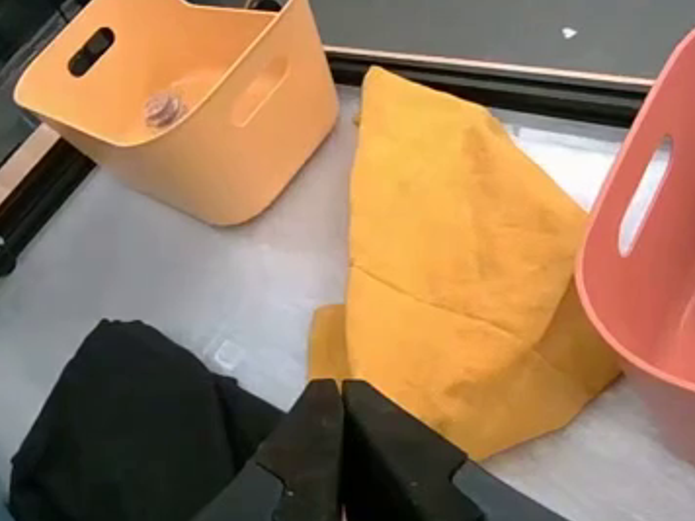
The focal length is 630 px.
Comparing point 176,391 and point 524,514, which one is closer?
point 524,514

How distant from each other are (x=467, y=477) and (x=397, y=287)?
0.951ft

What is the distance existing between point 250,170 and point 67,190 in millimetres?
291

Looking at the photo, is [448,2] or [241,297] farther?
[448,2]

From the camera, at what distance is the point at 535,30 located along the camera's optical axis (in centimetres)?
182.5

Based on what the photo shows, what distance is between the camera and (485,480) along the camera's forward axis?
0.231ft

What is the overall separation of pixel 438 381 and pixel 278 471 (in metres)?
0.247

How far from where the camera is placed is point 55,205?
25.41 inches

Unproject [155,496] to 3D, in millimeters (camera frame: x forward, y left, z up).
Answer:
(358, 114, -140)

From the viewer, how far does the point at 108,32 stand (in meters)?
0.626

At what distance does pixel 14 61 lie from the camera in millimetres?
3070

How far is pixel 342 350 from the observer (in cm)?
39.6

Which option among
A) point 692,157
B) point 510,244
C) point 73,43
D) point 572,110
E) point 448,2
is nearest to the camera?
point 692,157

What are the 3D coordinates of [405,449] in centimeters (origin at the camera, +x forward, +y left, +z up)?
(7.8, -0.7, -2.3)

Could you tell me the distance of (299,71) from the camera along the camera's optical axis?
46.7 cm

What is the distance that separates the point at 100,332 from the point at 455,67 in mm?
325

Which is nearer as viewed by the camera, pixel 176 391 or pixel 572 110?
pixel 176 391

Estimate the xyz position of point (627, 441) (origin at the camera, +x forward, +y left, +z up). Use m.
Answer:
(0.310, -0.133, -0.087)

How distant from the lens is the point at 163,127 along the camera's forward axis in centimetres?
55.7

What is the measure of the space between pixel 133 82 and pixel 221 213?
24.0 centimetres

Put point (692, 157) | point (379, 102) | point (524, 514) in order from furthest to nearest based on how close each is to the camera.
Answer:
point (379, 102) → point (692, 157) → point (524, 514)

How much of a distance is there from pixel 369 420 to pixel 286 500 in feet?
0.085

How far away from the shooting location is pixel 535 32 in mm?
1820
